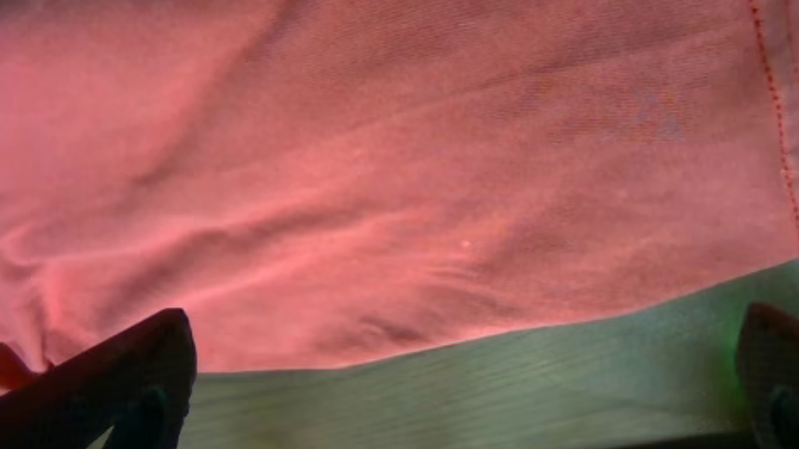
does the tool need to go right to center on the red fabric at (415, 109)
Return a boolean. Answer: false
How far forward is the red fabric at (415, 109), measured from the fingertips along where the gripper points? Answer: 60mm
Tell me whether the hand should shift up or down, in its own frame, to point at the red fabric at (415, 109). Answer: up
